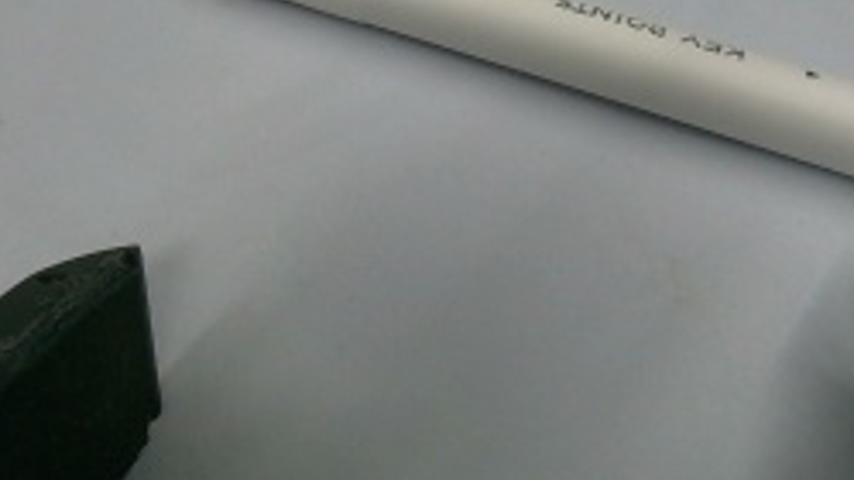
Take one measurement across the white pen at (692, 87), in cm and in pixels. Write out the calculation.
Real size: about 1.3 cm
Endpoints: (682, 121), (707, 39)
Size in the image = sqrt((707 - 682)^2 + (121 - 39)^2) = 86 px
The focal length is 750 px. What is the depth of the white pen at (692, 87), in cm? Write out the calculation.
Depth = focal length * real size / size in the image = 750 * 1.3 / 86 = 11.3 cm
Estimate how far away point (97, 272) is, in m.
0.077
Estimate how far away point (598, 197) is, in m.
0.113
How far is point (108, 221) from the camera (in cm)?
11.1
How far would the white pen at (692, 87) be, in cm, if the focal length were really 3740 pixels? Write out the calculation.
Depth = focal length * real size / size in the image = 3740 * 1.3 / 86 = 56.5 cm
